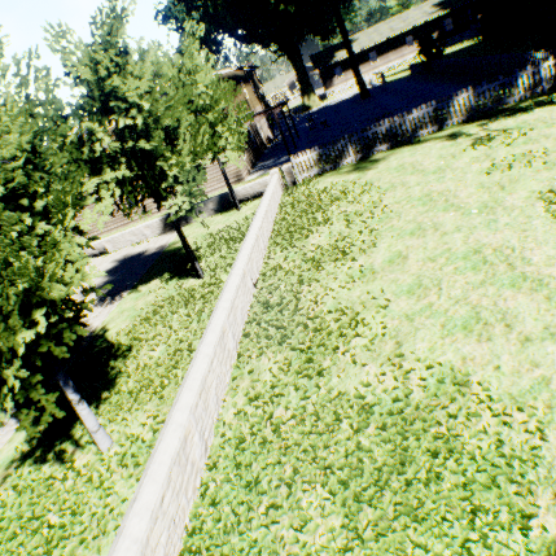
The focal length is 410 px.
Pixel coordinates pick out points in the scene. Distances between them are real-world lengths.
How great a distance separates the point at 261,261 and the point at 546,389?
775 centimetres

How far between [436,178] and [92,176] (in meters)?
9.99

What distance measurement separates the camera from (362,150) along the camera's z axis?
65.5 feet

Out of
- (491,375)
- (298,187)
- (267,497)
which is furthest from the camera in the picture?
(298,187)

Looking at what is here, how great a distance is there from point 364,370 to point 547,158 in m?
8.48

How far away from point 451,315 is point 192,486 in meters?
4.69

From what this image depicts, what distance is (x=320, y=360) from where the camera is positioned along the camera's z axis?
7145 millimetres

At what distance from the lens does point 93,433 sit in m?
6.91

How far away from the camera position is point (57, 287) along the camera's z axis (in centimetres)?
524

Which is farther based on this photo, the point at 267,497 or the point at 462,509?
the point at 267,497

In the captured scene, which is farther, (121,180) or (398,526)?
(121,180)

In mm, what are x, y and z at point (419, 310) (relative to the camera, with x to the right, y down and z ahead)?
(2369, 522, 7508)

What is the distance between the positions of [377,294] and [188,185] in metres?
5.69

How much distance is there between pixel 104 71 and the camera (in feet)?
30.8

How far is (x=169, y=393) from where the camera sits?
7.88m

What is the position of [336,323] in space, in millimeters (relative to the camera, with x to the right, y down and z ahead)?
(1045, 819, 8042)

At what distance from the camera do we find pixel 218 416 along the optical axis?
6.81m

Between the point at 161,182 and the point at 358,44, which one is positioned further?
the point at 358,44

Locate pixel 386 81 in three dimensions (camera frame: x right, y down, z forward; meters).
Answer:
(12.66, -23.40, 49.08)

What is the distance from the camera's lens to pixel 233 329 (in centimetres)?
848

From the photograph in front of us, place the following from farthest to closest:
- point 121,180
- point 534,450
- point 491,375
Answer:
point 121,180 > point 491,375 > point 534,450

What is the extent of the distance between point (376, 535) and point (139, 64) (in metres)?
10.7

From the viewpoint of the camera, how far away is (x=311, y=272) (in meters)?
10.3
